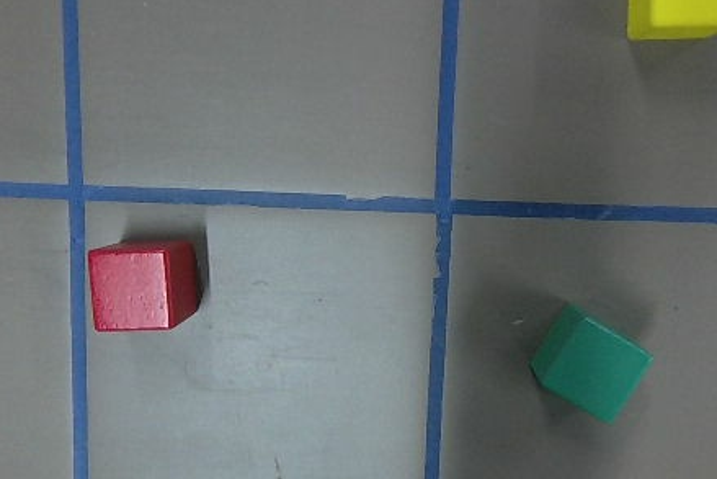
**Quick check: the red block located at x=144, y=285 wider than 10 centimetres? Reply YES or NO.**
NO.

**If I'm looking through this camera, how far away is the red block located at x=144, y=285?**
44.5 centimetres or so.

